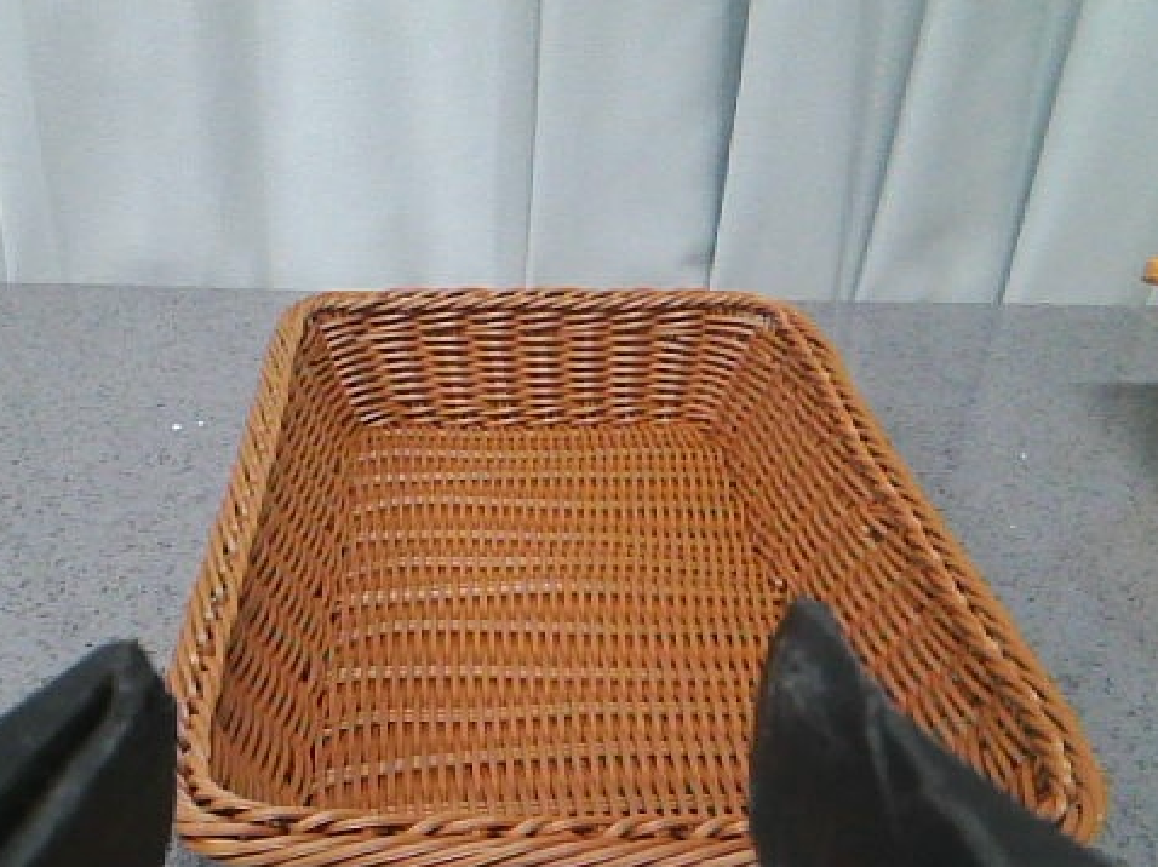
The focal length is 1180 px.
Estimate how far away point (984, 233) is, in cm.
74.6
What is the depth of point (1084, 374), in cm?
67.5
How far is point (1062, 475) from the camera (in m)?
0.571
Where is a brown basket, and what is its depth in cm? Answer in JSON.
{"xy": [522, 529], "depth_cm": 49.6}
